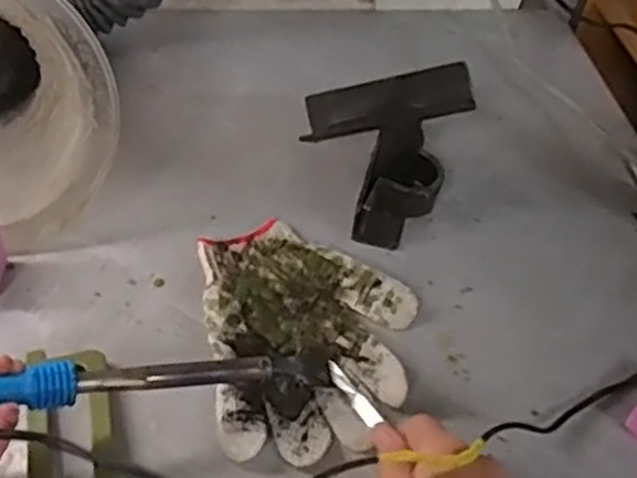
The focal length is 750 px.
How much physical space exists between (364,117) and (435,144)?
4.42 inches

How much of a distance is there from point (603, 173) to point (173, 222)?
387 mm

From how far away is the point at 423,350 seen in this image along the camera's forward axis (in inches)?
21.14

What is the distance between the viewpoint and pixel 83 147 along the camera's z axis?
54.3 cm

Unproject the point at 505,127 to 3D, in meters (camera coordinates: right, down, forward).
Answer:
(0.176, -0.105, 0.700)

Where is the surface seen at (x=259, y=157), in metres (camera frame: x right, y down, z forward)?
(-0.053, -0.074, 0.672)

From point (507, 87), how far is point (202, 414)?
1.457 ft

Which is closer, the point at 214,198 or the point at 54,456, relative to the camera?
the point at 54,456

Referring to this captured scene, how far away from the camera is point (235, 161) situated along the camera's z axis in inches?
26.30

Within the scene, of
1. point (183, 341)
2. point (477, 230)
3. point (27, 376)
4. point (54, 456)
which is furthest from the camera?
point (477, 230)

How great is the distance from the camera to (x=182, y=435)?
487mm

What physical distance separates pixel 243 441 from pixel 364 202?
21.3cm

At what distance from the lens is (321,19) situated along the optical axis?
812 millimetres

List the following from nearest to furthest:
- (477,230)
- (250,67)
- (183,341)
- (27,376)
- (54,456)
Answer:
(27,376)
(54,456)
(183,341)
(477,230)
(250,67)

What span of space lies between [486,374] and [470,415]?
3.5cm

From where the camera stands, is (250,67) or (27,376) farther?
(250,67)

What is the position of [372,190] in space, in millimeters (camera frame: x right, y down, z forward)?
(43, -39, 596)

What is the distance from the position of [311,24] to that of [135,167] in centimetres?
27.7

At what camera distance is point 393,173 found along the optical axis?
603 millimetres

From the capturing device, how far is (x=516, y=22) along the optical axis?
85.3 centimetres

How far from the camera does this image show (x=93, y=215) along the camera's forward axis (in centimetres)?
59.9

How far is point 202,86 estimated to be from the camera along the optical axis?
2.376ft

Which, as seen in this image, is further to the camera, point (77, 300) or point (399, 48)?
point (399, 48)
